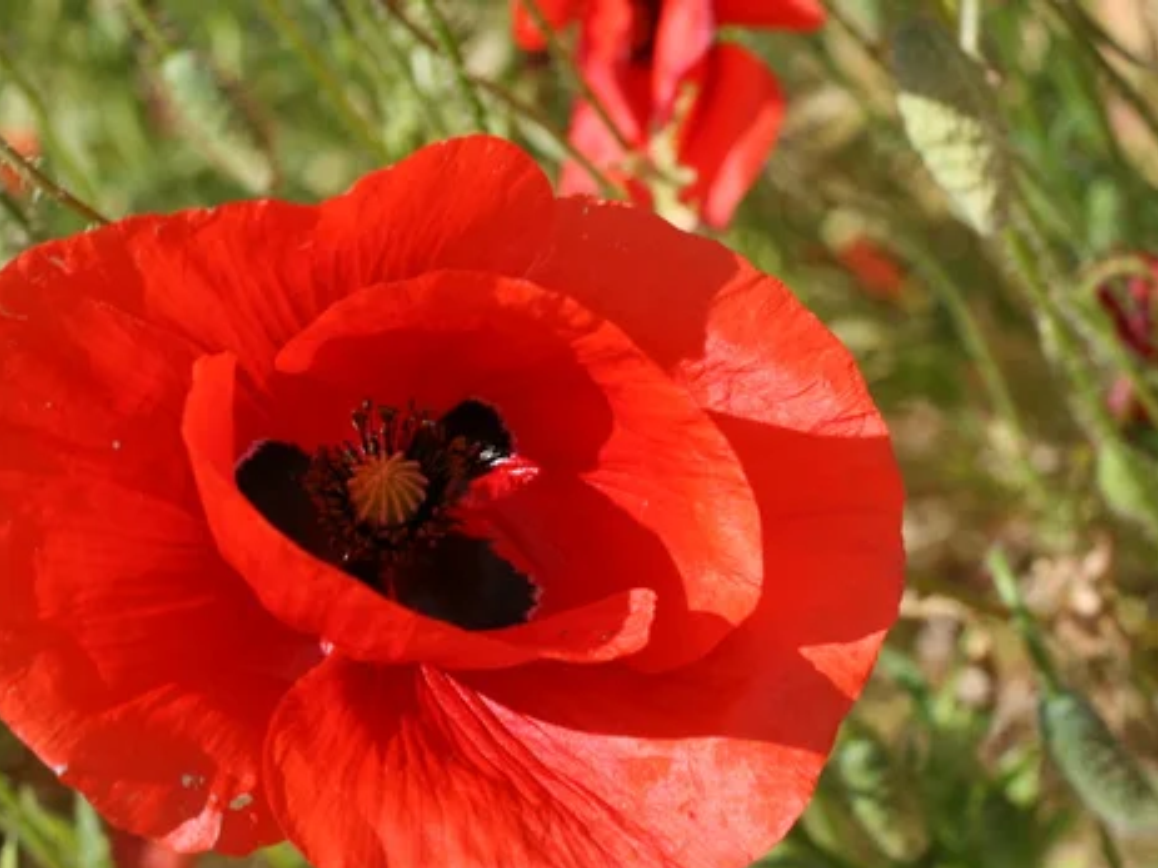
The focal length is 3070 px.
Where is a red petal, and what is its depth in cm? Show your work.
Pixel: (121, 484)
Edges: (21, 734), (441, 143)
Size in pixels = sqrt((441 - 21)^2 + (734 - 143)^2) = 725 px
Physical size: about 5.5 cm
Distance from the camera = focal length * physical size / size in pixels = 3070 * 5.5 / 725 = 23.3 cm
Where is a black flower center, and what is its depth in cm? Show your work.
Pixel: (398, 509)
Edges: (263, 441), (533, 586)
Size in pixels = sqrt((533 - 263)^2 + (586 - 441)^2) = 306 px
Physical size: about 2.7 cm
Distance from the camera = focal length * physical size / size in pixels = 3070 * 2.7 / 306 = 27.1 cm
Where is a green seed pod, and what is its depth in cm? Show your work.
Pixel: (954, 121)
Edges: (911, 21), (996, 228)
Size in pixels = sqrt((996 - 911)^2 + (228 - 21)^2) = 224 px
Physical size: about 1.9 cm
Distance from the camera = focal length * physical size / size in pixels = 3070 * 1.9 / 224 = 26.0 cm
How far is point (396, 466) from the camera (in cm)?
25.6
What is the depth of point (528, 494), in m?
0.264
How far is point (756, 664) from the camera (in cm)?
24.2
